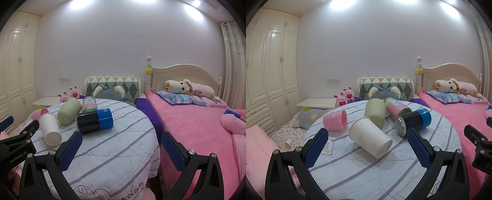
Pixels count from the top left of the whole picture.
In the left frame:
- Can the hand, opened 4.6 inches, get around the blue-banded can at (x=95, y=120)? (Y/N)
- Y
